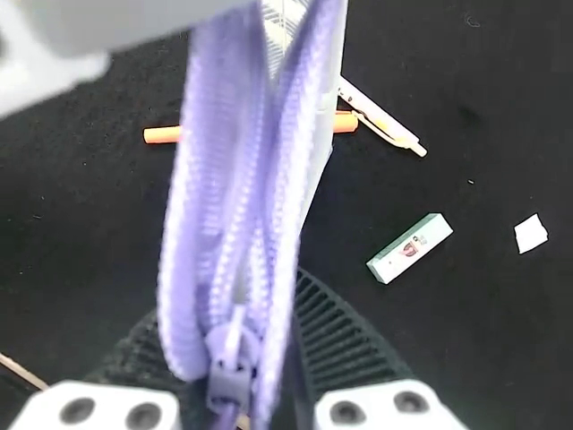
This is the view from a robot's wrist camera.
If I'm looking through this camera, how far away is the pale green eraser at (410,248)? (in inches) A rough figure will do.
Close to 11 inches.
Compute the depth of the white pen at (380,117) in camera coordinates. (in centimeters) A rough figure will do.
28 centimeters from the camera.
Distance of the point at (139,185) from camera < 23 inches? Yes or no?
Yes
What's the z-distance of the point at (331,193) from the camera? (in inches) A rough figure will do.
11 inches.
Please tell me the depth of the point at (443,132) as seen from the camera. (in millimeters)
Approximately 293 millimeters.
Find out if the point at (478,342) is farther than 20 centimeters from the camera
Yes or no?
Yes
